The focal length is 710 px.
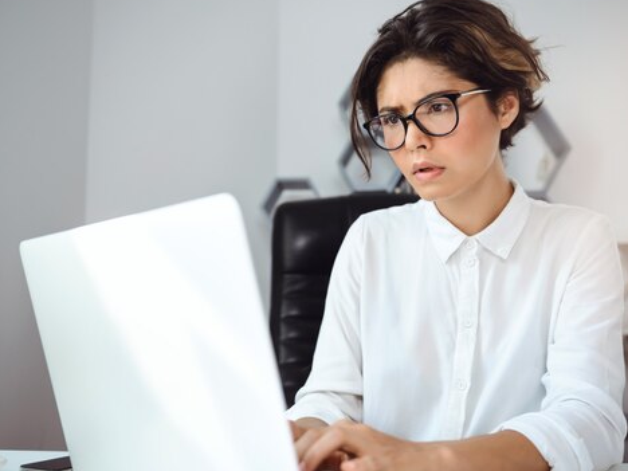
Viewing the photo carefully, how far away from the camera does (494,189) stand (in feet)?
4.17

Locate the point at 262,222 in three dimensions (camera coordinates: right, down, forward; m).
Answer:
(-0.18, -0.05, 2.51)

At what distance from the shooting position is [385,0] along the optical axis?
255 centimetres

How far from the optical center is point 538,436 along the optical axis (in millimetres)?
816

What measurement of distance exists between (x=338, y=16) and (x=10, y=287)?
1.44m

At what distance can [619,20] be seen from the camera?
2437mm

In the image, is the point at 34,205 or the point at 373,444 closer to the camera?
the point at 373,444

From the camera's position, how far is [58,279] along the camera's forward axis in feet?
2.33

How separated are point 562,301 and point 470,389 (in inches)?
8.1

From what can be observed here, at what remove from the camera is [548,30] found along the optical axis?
8.09 ft

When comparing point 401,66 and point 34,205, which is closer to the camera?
point 401,66

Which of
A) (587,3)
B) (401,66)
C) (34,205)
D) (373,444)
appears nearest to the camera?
(373,444)

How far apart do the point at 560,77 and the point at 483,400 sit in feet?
5.36

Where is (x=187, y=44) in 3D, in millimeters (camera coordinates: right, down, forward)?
(-448, -674, 2526)

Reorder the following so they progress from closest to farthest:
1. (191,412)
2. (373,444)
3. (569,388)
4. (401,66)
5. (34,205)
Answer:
(191,412) < (373,444) < (569,388) < (401,66) < (34,205)

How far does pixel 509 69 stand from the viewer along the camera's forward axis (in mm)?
1185

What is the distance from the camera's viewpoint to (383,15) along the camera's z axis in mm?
2538

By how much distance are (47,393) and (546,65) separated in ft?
6.27

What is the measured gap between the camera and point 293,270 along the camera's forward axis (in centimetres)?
171

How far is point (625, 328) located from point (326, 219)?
1.18 m

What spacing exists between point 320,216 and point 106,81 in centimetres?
112

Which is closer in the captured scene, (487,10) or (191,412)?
(191,412)

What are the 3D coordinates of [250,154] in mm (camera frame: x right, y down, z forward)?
(-226, -285, 2529)
